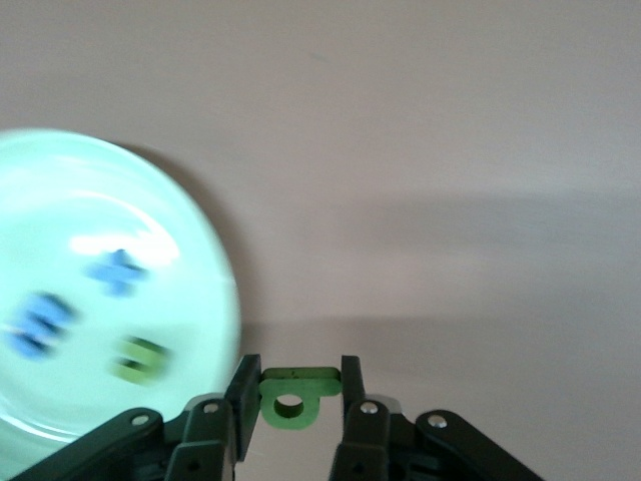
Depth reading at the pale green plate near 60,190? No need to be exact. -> 223 millimetres
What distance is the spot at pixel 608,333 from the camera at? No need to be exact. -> 225 millimetres
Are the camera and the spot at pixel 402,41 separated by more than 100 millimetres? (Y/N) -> Y
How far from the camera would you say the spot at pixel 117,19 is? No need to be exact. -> 225 millimetres
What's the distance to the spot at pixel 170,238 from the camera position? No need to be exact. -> 222 millimetres
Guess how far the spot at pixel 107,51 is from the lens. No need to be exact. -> 225 millimetres
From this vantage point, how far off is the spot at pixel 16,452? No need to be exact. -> 225 millimetres
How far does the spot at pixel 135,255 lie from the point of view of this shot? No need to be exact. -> 226 millimetres
